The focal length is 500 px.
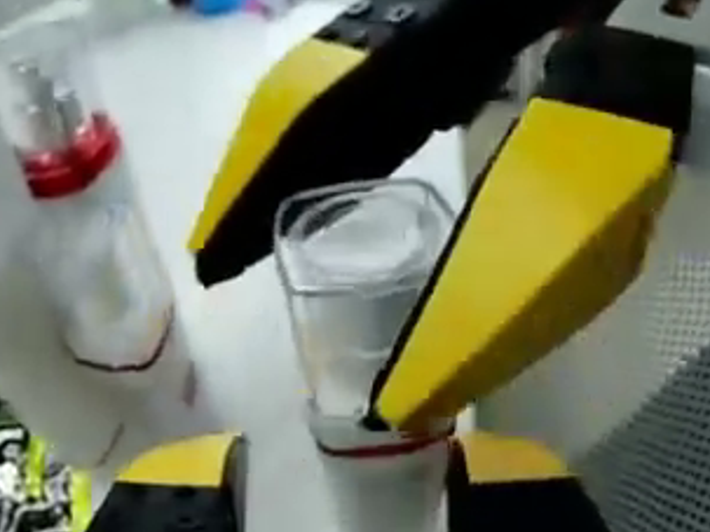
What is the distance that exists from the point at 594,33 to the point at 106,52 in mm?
771

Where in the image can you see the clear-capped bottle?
(355,329)

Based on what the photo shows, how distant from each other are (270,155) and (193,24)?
78.8 centimetres

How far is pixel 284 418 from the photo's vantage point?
211mm

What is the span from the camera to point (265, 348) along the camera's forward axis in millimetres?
240

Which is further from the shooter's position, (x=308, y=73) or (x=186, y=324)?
(x=186, y=324)

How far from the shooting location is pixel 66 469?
7.13 inches

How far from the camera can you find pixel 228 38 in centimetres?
64.1

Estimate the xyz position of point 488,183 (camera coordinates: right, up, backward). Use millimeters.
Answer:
(16, 10, -59)

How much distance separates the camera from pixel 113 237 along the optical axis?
0.118 metres

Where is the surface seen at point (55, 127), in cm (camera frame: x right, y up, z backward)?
(-9.1, 4.1, -12.8)

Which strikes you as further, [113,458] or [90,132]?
[113,458]

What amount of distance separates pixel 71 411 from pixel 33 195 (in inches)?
2.70

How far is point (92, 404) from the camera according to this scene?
14.2 centimetres

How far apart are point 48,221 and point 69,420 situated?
0.211 ft

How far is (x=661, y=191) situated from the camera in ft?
0.181

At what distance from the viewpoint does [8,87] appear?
0.109 meters
